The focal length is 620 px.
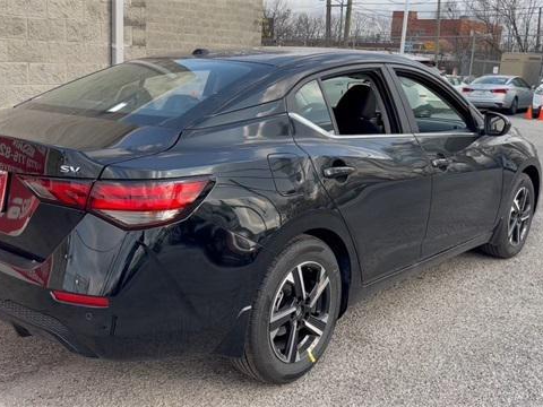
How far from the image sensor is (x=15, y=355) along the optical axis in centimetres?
326

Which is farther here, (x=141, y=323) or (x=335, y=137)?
(x=335, y=137)

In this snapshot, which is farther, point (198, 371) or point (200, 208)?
point (198, 371)

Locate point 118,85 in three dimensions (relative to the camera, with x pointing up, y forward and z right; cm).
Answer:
(65, 341, -85)

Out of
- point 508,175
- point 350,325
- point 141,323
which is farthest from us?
point 508,175

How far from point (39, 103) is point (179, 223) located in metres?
1.39

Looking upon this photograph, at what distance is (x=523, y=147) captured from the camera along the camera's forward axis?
5141 millimetres

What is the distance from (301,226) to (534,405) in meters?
1.43

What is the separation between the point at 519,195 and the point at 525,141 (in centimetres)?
44

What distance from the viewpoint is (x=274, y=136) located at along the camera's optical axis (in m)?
2.97

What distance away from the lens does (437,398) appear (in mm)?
3106

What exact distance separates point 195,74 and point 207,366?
1.55 metres

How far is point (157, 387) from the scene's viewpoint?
3054 mm

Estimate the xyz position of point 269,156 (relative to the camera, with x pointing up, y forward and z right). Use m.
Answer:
(0.21, 2.85, -0.01)

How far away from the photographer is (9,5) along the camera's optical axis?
6.40m

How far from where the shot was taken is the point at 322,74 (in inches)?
133

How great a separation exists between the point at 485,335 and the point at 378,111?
1.51 m

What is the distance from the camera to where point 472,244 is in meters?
4.66

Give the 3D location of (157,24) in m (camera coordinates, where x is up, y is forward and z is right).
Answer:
(2.89, 9.97, -1.83)

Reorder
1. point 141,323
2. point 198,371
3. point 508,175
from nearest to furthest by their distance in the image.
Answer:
point 141,323 < point 198,371 < point 508,175

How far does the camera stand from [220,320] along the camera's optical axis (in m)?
2.67

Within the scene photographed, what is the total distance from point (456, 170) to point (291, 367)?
185 centimetres
